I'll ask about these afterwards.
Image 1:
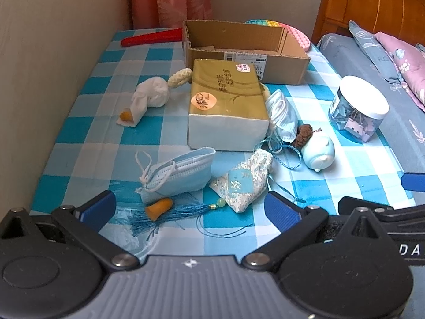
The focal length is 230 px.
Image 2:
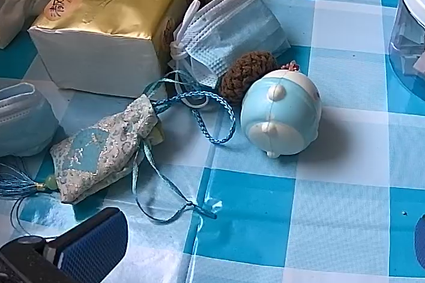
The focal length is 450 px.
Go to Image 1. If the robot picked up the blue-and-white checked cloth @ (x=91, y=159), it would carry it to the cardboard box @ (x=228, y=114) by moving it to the right in the frame.
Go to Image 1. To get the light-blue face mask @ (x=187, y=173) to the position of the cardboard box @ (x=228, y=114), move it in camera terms 5 centimetres to the right, 6 centimetres up and 3 centimetres forward.
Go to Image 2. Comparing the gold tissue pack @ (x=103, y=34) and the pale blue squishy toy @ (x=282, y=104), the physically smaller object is the pale blue squishy toy.
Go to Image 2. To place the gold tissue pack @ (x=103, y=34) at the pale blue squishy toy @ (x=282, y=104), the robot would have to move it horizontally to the right in the image.
